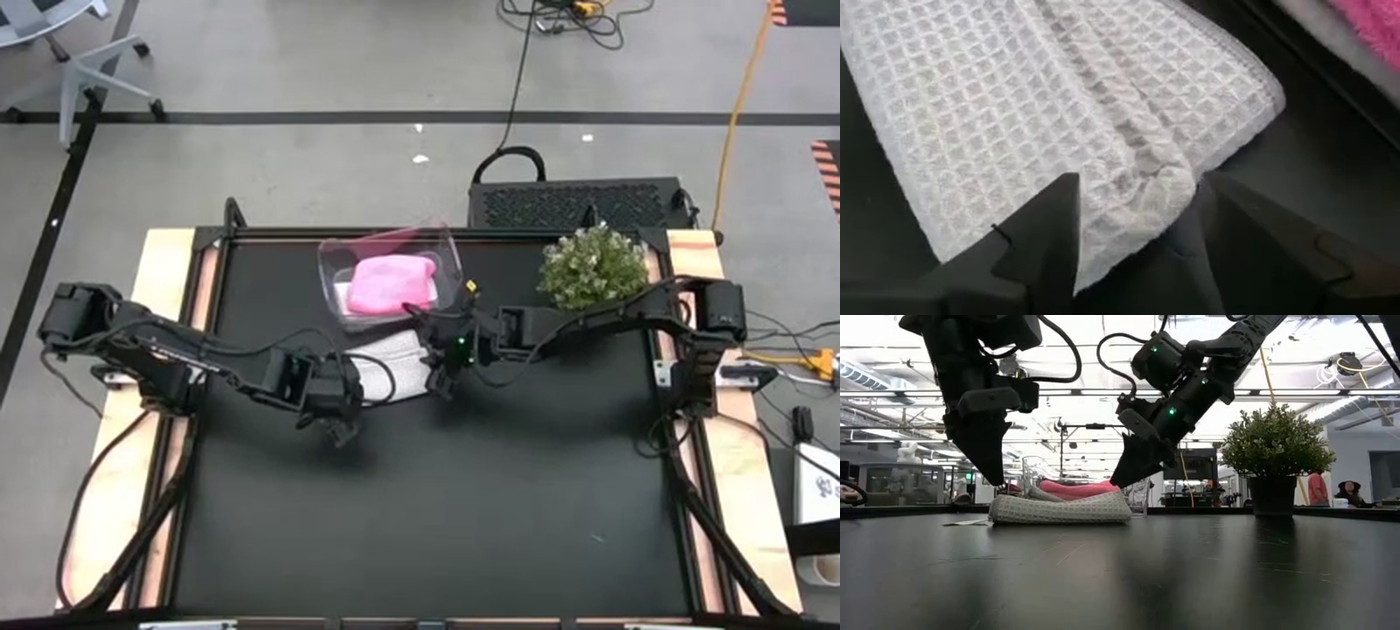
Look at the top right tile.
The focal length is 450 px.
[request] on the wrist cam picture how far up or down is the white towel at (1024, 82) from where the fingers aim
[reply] In the gripper frame, the vertical correction needed to align with the white towel at (1024, 82) is 1.0 centimeters up.
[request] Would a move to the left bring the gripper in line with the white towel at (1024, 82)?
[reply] yes
